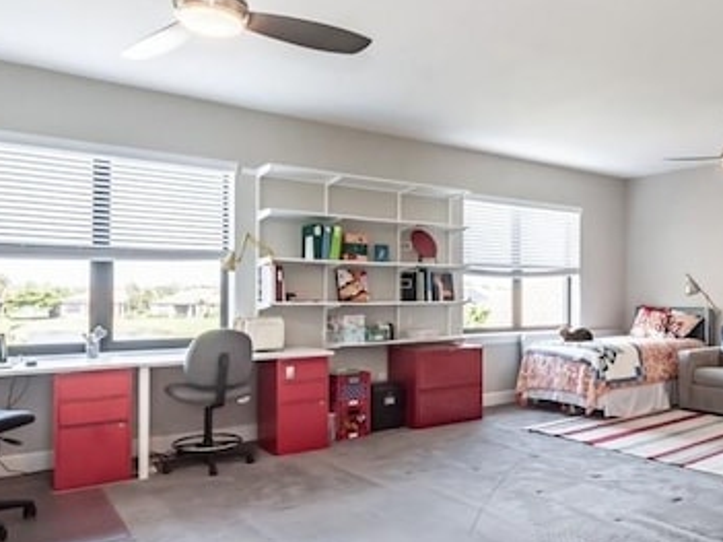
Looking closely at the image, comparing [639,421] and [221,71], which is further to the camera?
[639,421]

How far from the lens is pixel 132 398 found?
177 inches

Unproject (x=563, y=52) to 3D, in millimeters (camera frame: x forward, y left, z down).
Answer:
(3703, -1208, -1304)

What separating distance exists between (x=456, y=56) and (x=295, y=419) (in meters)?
2.75

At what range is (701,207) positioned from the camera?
267 inches

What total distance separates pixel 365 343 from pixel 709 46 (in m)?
3.43

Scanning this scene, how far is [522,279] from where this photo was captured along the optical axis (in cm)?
690

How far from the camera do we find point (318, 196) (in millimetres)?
5597

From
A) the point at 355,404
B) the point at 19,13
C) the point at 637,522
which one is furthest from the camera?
the point at 355,404

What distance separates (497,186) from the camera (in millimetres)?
6578

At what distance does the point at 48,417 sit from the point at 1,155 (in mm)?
1706

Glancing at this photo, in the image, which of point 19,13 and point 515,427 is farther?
point 515,427

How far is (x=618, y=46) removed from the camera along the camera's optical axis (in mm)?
3558

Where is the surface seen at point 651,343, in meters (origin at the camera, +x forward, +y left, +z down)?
(6.03, -2.88, 0.72)

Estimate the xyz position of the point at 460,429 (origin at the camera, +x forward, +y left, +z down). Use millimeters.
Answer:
(5383, -850, 1337)

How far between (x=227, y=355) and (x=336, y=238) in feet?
4.51

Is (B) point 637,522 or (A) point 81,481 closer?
(B) point 637,522

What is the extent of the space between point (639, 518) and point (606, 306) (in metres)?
4.61

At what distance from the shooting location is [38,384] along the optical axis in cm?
455

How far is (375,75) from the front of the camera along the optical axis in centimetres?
428

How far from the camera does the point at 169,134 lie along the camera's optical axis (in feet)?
16.4

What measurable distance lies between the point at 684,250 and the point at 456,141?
10.2ft

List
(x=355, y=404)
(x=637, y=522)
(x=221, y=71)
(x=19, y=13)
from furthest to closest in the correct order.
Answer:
1. (x=355, y=404)
2. (x=221, y=71)
3. (x=19, y=13)
4. (x=637, y=522)
